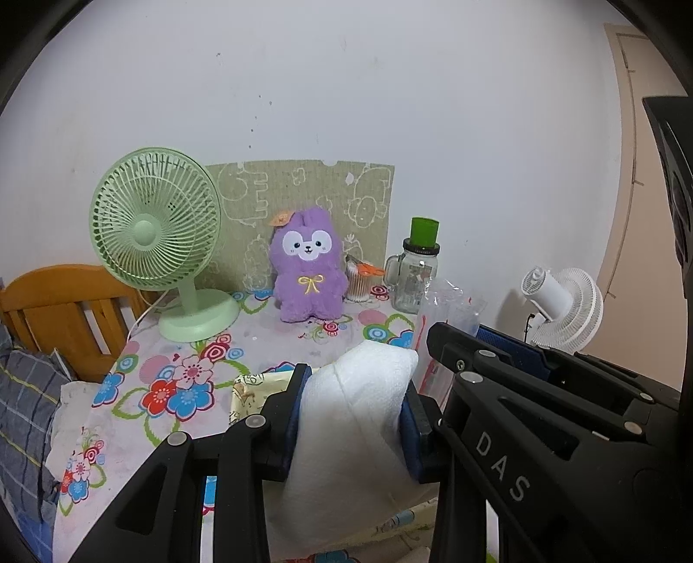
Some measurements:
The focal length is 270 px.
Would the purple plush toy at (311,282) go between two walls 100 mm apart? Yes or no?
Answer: No
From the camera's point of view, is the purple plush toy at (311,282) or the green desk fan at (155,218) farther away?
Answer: The purple plush toy
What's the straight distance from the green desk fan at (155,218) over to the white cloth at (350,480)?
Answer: ~352 mm
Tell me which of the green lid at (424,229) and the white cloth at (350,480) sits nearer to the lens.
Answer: The white cloth
